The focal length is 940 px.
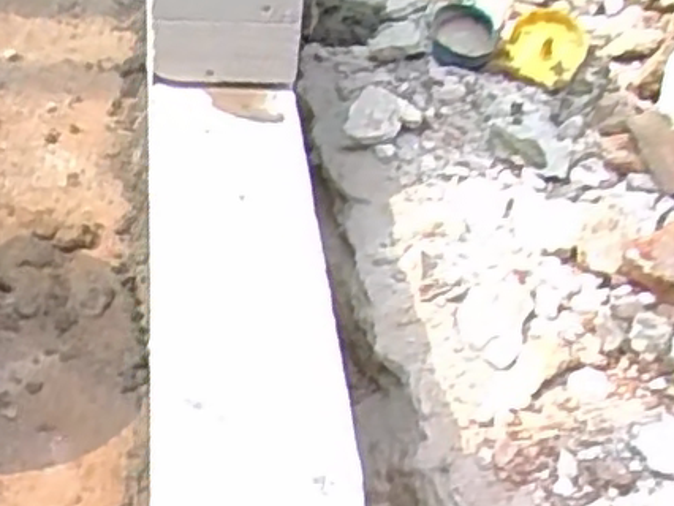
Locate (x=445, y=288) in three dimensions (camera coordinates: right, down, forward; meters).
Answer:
(0.074, 0.024, 0.649)

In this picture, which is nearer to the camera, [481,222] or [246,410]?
[246,410]

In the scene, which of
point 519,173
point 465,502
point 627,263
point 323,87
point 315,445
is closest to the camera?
point 315,445

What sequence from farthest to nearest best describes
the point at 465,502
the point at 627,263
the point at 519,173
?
1. the point at 519,173
2. the point at 627,263
3. the point at 465,502

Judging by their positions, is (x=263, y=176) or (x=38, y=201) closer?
(x=263, y=176)

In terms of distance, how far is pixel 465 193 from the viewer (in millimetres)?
711

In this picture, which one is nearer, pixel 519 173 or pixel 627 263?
pixel 627 263

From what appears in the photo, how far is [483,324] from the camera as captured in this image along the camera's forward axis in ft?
2.07

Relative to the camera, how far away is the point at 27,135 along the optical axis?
3.048 feet

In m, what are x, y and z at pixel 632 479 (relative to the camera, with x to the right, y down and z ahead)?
(0.175, 0.134, 0.560)

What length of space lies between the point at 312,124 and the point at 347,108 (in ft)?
0.14

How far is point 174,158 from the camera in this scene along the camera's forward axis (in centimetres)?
58.6

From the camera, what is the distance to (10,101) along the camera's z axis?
960 mm

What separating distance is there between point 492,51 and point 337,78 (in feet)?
0.43

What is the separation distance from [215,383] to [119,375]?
10.81 inches

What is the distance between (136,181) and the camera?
2.900ft

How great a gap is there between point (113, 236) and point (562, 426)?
17.10 inches

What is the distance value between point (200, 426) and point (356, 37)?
48.0cm

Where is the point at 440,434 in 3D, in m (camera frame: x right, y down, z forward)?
(0.066, 0.116, 0.601)

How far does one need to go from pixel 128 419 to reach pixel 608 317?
350 mm

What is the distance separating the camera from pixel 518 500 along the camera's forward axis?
1.833ft

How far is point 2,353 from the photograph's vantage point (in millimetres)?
735

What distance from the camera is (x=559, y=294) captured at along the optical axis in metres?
0.65
